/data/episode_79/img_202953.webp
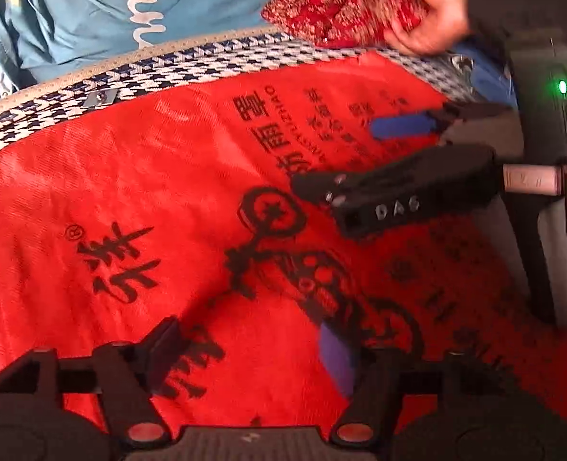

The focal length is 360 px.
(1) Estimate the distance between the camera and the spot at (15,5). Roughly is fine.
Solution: About 211 millimetres
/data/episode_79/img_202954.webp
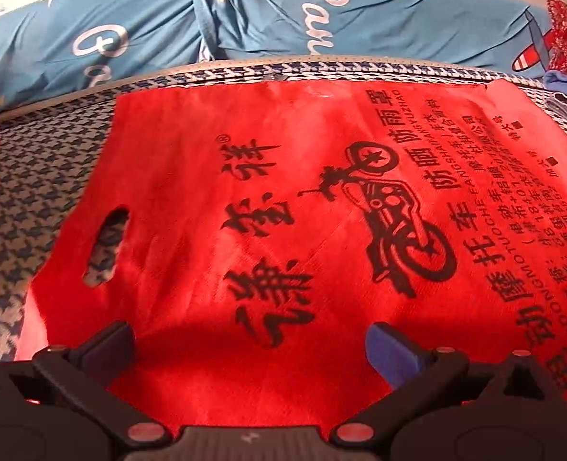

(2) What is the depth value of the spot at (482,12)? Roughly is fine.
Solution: About 474 millimetres
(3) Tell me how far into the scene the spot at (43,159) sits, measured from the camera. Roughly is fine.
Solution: About 295 millimetres
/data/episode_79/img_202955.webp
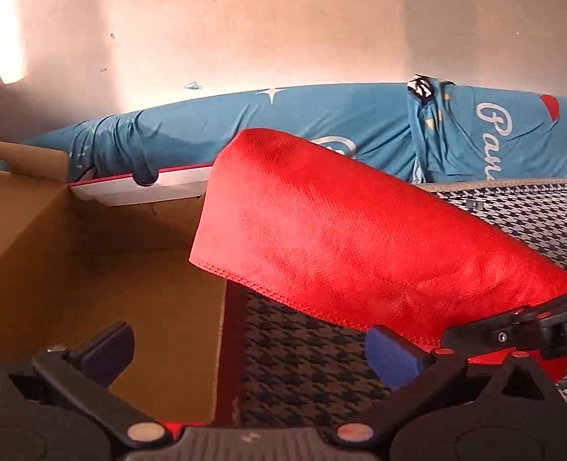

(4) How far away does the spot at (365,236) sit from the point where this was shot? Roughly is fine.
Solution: About 177 millimetres
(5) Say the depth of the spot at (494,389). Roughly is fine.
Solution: About 70 millimetres
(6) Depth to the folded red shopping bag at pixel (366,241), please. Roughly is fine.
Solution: About 177 millimetres
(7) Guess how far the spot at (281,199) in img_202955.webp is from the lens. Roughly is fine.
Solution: About 191 millimetres
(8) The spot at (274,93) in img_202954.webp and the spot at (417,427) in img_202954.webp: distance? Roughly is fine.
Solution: About 315 millimetres
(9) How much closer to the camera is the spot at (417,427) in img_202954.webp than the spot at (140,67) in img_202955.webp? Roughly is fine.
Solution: 477 millimetres
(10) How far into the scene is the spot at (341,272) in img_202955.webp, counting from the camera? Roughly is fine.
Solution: About 184 millimetres
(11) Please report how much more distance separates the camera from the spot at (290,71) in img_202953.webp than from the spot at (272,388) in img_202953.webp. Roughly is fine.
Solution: About 156 millimetres
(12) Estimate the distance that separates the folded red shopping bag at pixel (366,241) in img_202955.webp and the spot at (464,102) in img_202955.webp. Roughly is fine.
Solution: About 508 millimetres
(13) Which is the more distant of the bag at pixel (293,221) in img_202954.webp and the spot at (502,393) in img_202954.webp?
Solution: The bag at pixel (293,221) in img_202954.webp
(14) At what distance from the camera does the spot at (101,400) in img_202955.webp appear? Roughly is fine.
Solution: About 65 millimetres
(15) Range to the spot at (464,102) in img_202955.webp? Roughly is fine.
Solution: About 536 millimetres
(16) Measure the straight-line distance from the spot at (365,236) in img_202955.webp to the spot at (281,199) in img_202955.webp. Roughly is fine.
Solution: About 49 millimetres
